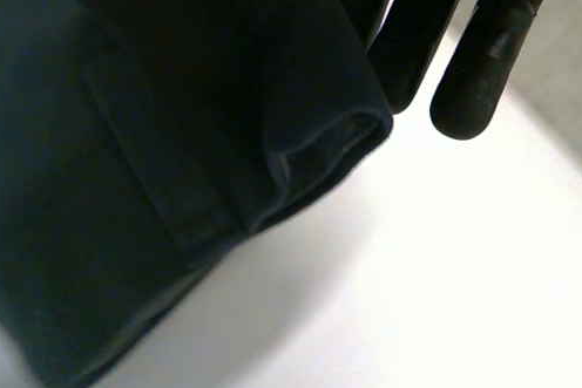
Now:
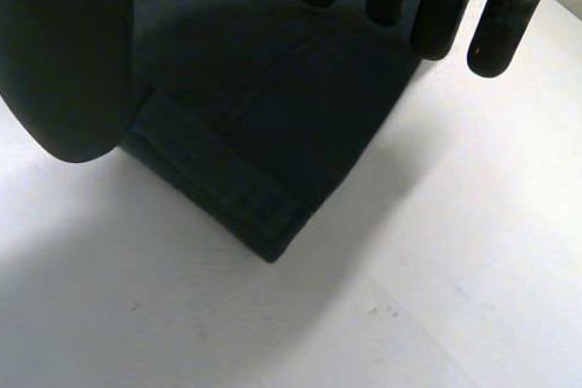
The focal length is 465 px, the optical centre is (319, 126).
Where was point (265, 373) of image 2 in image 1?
[170, 374]
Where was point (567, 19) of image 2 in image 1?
[506, 100]
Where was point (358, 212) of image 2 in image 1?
[266, 262]
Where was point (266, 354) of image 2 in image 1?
[173, 361]
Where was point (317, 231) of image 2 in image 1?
[230, 274]
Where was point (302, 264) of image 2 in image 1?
[213, 298]
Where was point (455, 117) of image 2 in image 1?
[370, 189]
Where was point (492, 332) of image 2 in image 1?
[357, 366]
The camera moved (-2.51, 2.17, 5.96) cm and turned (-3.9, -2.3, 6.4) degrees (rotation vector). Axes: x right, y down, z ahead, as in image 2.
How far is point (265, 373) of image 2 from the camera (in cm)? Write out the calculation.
Same point in image 1: (170, 374)
Lens distortion: small
Without the rotation = (170, 374) rotated by (3.9, 2.3, -6.4) degrees = (220, 346)
Parallax in x = 220 - 265 = -45 px
Pixels from centre = 220 - 319 = -99 px
Depth = (focal length × move right - pixels from centre × move ahead) / parallax = (465 × (-2.51) - (-99) × 5.96) / (-45) = (-1167.15 - (-590.04)) / (-45) = -577.11 / (-45) = 12.8 cm
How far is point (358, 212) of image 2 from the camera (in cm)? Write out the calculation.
Same point in image 1: (266, 262)
Lens distortion: small
Without the rotation = (266, 262) rotated by (3.9, 2.3, -6.4) degrees = (299, 232)
Parallax in x = 299 - 358 = -59 px
Pixels from centre = 299 - 319 = -20 px
Depth = (focal length × move right - pixels from centre × move ahead) / parallax = (465 × (-2.51) - (-20) × 5.96) / (-59) = (-1167.15 - (-119.2)) / (-59) = -1047.95 / (-59) = 17.8 cm
